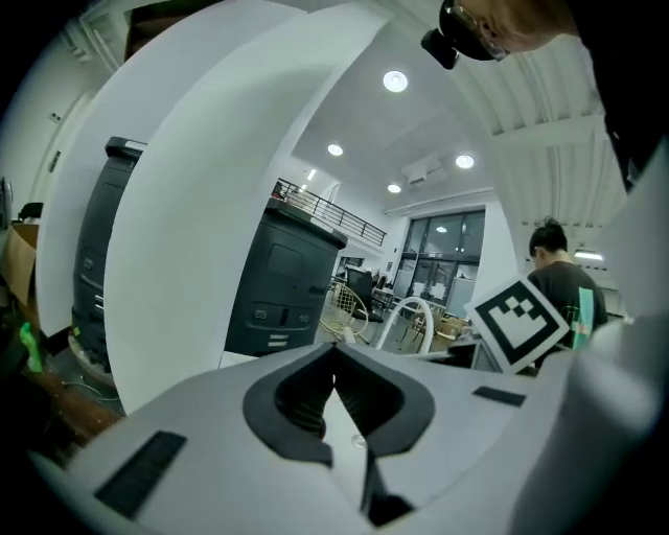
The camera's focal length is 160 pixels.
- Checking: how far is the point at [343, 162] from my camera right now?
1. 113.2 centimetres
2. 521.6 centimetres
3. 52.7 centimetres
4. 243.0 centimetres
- 2
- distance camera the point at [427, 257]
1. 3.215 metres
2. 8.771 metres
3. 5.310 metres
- 3
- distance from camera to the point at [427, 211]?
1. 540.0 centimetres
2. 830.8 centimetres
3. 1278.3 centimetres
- 1
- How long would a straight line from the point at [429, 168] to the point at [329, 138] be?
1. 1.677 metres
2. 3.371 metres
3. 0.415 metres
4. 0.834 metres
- 2
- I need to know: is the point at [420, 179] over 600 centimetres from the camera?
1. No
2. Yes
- 1
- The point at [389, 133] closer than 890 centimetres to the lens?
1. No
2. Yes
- 2
